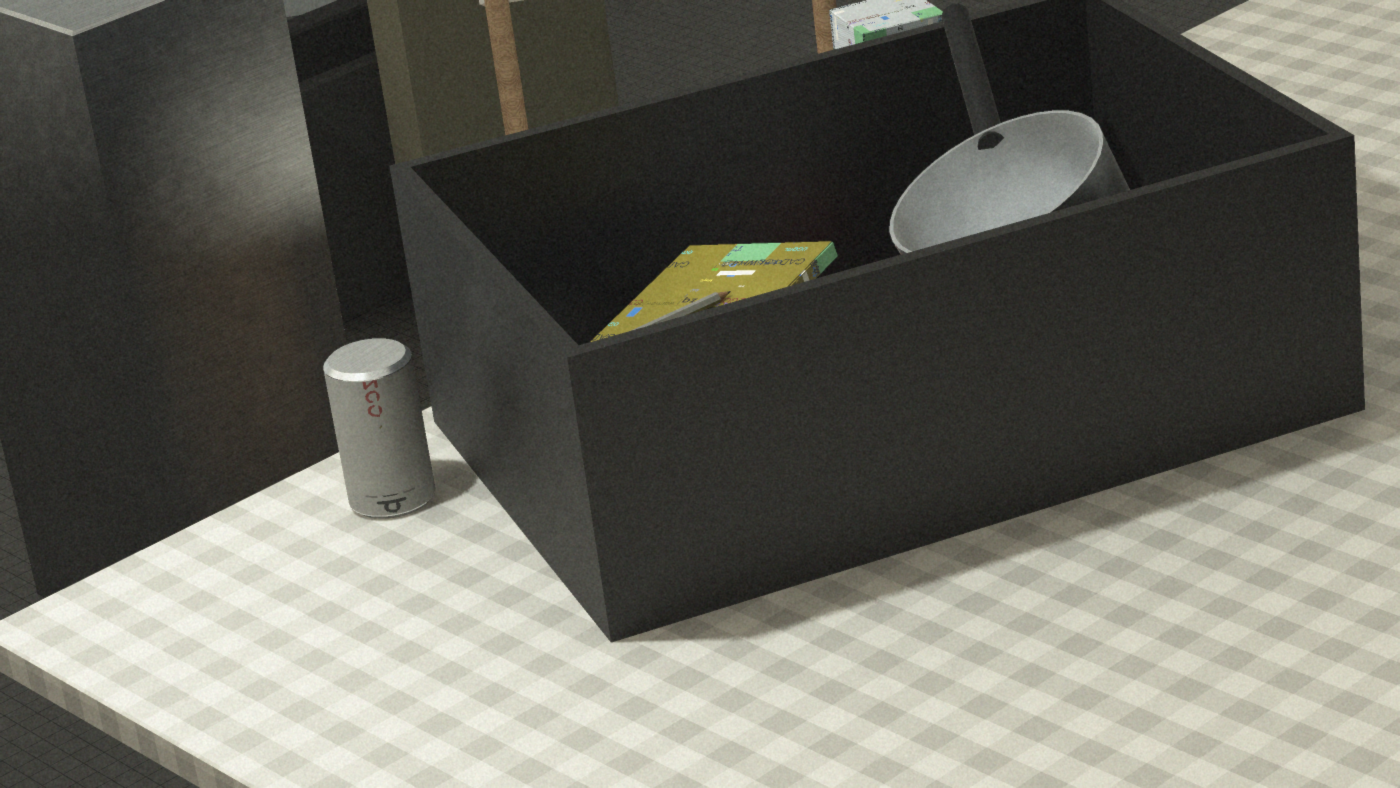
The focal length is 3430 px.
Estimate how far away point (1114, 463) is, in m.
2.467
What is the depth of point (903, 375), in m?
2.371
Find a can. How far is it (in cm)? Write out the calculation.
Pixel: (379, 428)
Edges: (363, 340), (395, 517)
Apparent span = √((395 - 363)² + (517 - 340)²) = 180 px
Real span ≈ 13.4 cm
Distance = focal length · real span / apparent span = 3430 · 13.4 / 180 = 255.3 cm
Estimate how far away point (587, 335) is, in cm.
271.2
